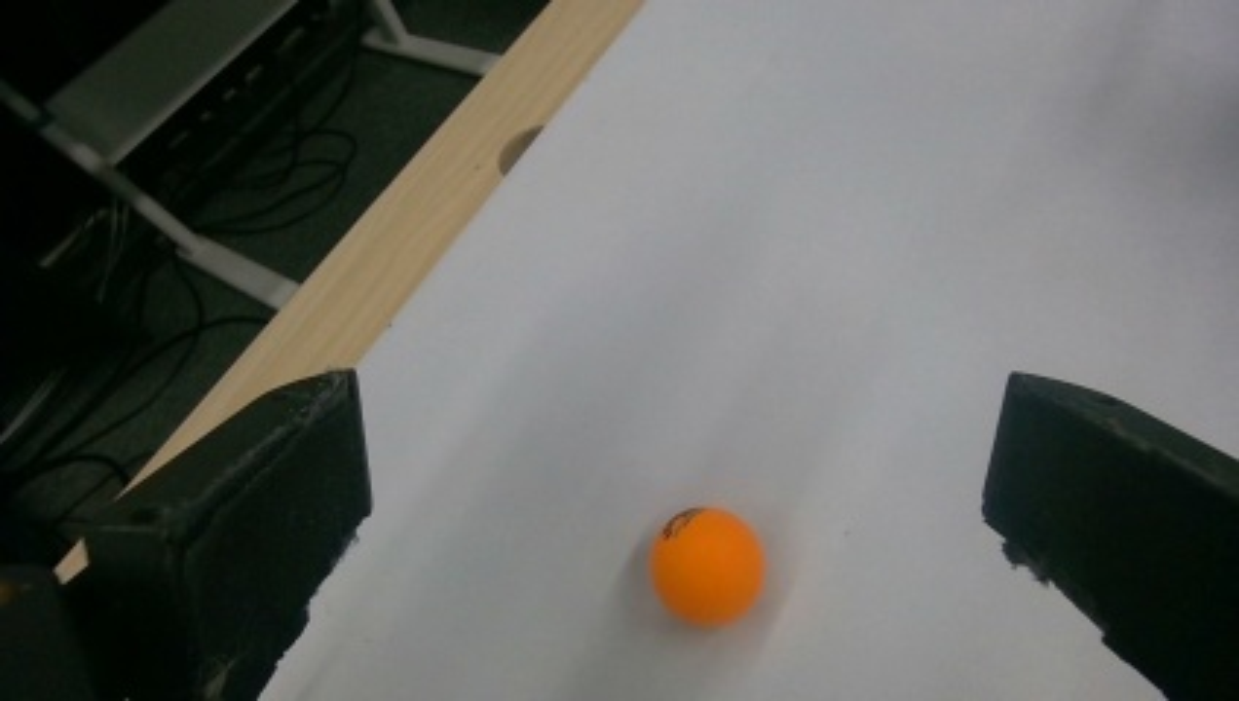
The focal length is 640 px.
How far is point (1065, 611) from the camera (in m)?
0.215
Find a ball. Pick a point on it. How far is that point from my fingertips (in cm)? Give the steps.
Where the fingertips would meet: at (673, 392), depth ≈ 11.4 cm
Ball: at (705, 568), depth ≈ 21.1 cm
Ahead = object depth − fingertip depth = 21.1 − 11.4 = 9.7 cm
Right of the fingertips ≈ 1.9 cm
Down from the fingertips ≈ 6.5 cm
Straight-line distance = √(ahead² + right² + down²) = √(9.7² + 1.9² + 6.5²) = 11.8 cm
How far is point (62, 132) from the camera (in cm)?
115.1
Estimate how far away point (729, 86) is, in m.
0.371
